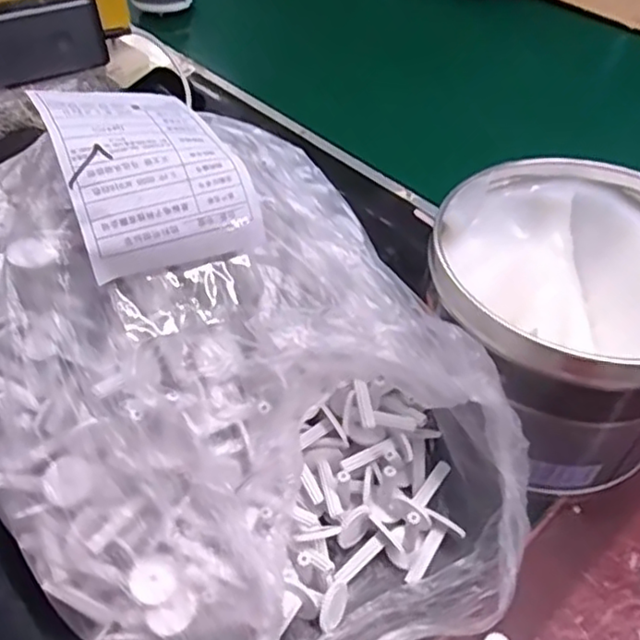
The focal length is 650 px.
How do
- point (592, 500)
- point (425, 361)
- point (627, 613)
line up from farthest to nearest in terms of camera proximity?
1. point (592, 500)
2. point (627, 613)
3. point (425, 361)

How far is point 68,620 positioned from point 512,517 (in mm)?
180

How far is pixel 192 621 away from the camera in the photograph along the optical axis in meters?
0.248

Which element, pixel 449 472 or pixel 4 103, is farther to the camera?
pixel 4 103

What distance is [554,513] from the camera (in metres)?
0.315

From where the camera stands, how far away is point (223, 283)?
271 millimetres

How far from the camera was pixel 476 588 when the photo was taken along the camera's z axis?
27.4 cm

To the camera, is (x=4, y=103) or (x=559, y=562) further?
(x=4, y=103)

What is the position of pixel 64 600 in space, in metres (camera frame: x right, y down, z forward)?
(-0.102, 0.112, 0.256)

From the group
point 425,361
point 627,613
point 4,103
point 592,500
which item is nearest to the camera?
point 425,361

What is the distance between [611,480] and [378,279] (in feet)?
0.507

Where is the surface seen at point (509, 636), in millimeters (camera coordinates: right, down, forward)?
(77, 130, 279)

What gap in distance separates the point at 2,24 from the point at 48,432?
324 mm

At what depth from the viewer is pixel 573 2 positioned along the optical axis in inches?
27.02

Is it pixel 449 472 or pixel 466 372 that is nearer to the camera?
pixel 466 372

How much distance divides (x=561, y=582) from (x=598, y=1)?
624mm

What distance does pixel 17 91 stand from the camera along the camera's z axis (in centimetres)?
44.4

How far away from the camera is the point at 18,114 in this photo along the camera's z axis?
1.412ft

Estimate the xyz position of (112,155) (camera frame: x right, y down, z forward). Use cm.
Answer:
(-8.4, -6.6, 25.5)

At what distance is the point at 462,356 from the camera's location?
0.256 metres

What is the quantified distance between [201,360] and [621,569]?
204 millimetres

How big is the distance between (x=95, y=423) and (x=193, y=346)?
1.92 inches

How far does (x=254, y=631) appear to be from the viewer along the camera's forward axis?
0.257 meters
